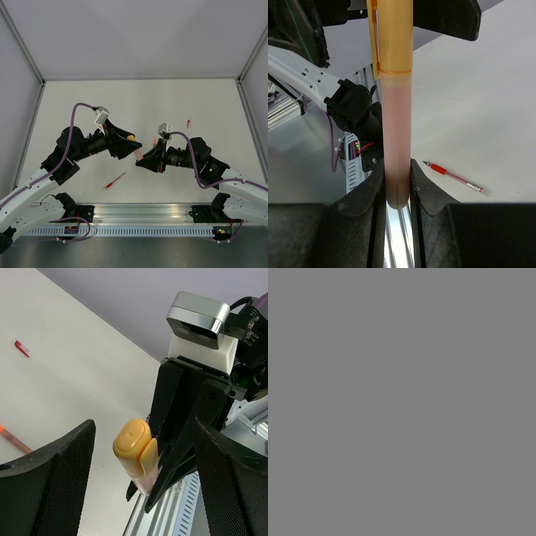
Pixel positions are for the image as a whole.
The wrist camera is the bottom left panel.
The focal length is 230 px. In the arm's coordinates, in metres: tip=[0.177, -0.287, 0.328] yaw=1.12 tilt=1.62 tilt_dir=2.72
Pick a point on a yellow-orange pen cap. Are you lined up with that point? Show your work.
Yellow-orange pen cap: pixel (133, 444)
Spot straight below the gripper: (48, 531)
Offset right in the picture: about -0.012 m, after correcting for the viewing angle (in raw pixels, the point is right of the landing spot)
Offset up in the picture: about -0.026 m, after correcting for the viewing angle (in raw pixels, the point is above the landing spot)
Picture right, in the arm's axes = (cos(yaw), sin(yaw)) = (cos(1.12), sin(1.12)) = (0.436, 0.900)
Picture up, in the arm's axes = (-sin(yaw), cos(yaw)) = (-0.900, 0.436)
Move = offset right * picture right + offset up * picture up = -0.012 * (0.436, 0.900) + (-0.026) * (-0.900, 0.436) = (0.018, -0.022) m
Goal = tip + move = (0.177, -0.287) + (0.018, -0.022) = (0.195, -0.309) m
Length of the move = sqrt(0.018^2 + (-0.022)^2) = 0.028 m
Lined up (within 0.02 m)? 0.028 >= 0.02, so no
